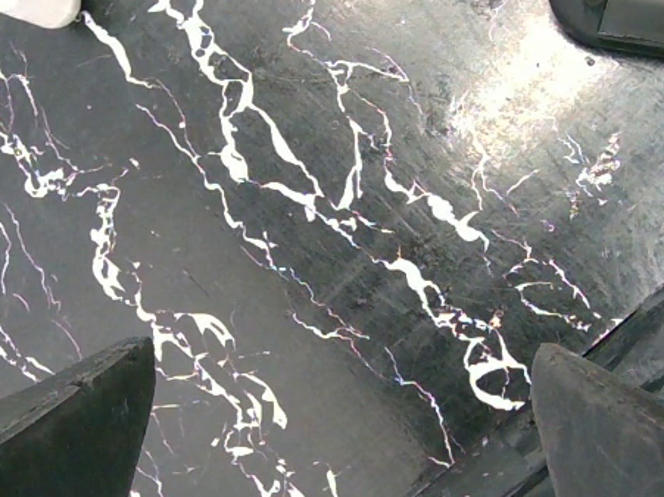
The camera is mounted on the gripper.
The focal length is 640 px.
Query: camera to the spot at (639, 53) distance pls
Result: 25.3cm
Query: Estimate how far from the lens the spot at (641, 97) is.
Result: 25.8cm
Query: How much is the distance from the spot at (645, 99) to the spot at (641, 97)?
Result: 0.2cm
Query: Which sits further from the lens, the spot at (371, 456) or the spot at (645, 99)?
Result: the spot at (371, 456)
